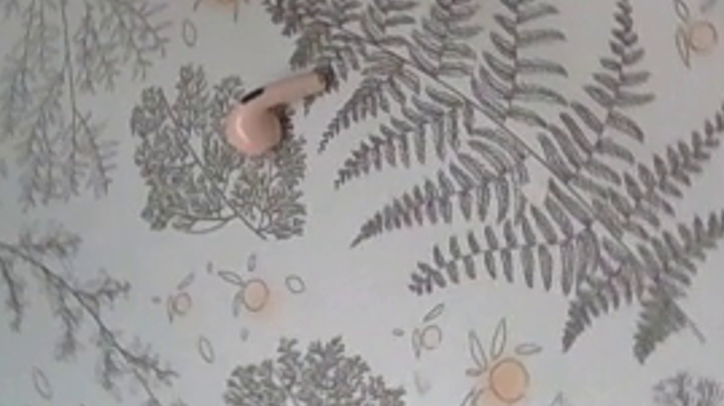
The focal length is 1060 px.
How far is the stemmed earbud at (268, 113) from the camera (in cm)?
30.8
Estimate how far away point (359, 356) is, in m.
0.29
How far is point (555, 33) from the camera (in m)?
0.28
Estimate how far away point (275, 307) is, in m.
0.30
